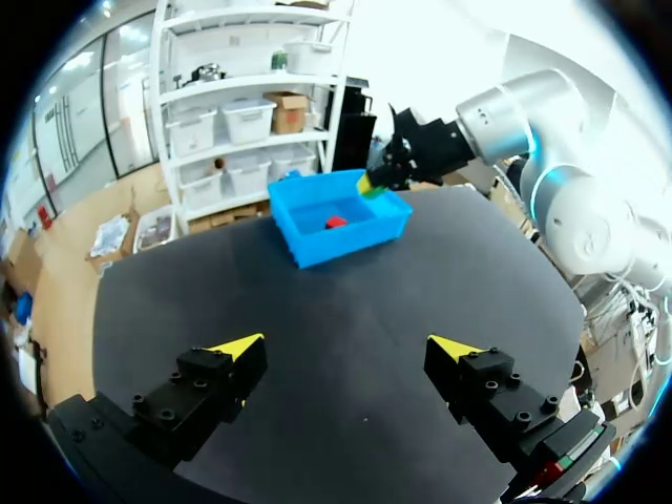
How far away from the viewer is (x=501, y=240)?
0.534 m

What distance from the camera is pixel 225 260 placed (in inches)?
13.25

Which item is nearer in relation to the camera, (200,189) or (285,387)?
(285,387)

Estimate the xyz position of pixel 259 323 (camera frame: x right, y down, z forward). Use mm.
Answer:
(-117, 92, 278)

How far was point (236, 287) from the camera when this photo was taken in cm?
30.8

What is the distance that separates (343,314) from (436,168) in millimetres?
241

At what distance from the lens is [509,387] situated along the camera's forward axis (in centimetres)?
5.2

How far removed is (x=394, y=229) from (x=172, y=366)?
1.432ft

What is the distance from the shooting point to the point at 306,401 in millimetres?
221

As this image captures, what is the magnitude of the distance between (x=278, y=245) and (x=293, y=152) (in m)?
1.414

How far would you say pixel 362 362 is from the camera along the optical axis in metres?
0.265

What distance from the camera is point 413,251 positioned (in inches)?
16.93

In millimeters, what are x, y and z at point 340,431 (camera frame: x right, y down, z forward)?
(-6, 204, 201)

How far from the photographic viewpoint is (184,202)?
4.085 ft

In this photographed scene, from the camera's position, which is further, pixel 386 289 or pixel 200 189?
pixel 200 189

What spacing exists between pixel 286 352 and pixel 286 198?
11.38 inches

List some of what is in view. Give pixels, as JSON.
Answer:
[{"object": "red cube", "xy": [334, 221]}]
